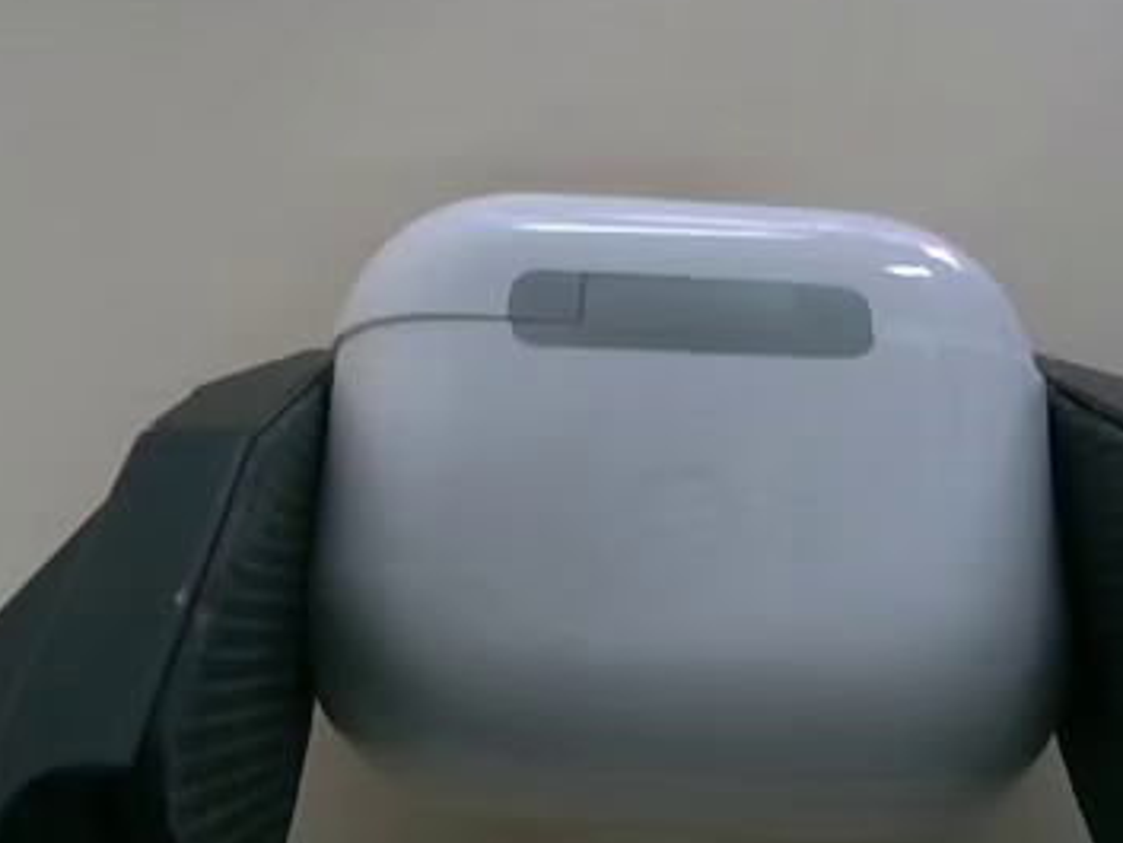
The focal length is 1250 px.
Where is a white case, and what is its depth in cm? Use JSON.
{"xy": [691, 532], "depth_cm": 8.1}
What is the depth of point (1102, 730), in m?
0.08
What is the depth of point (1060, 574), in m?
0.09
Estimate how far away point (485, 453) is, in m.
0.08
